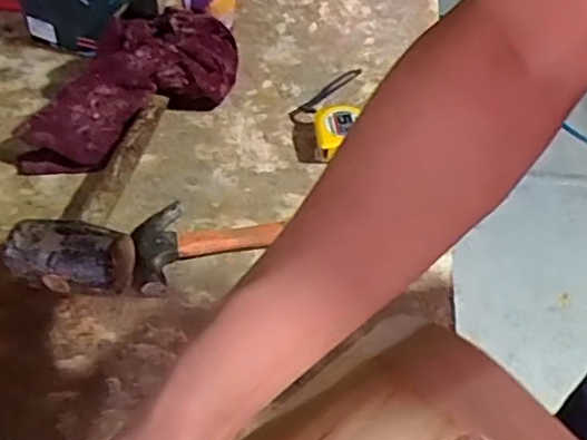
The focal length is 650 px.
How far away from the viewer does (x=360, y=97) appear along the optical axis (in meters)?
0.842

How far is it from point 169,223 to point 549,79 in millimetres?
455

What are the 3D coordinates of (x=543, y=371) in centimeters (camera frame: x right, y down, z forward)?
(55.7, 33.8, 145.3)

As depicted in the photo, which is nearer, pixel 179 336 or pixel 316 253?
pixel 316 253

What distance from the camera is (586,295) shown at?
5.205 ft

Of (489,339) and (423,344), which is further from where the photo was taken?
(489,339)

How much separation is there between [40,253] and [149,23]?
34.3 cm

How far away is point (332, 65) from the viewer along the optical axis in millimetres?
892

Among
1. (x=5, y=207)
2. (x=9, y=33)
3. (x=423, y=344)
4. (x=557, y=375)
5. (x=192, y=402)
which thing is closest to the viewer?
(x=192, y=402)

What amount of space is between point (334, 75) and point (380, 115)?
566 millimetres

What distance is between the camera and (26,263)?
1.881ft

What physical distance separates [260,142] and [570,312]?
109.9 cm

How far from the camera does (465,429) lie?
36.8cm

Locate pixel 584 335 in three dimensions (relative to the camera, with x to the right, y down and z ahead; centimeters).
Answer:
(68.0, 27.1, 152.5)

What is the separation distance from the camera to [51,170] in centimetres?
71.6

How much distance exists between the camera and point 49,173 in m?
0.716

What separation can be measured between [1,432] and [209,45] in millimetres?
476

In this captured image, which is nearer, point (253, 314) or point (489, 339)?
point (253, 314)

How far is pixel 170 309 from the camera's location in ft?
2.025

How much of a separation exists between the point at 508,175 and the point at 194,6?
1.877 feet

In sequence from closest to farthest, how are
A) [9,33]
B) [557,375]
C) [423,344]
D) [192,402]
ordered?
1. [192,402]
2. [423,344]
3. [9,33]
4. [557,375]

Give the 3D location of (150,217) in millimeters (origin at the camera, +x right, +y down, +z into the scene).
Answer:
(-153, -2, 689)

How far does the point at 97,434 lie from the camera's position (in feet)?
1.771
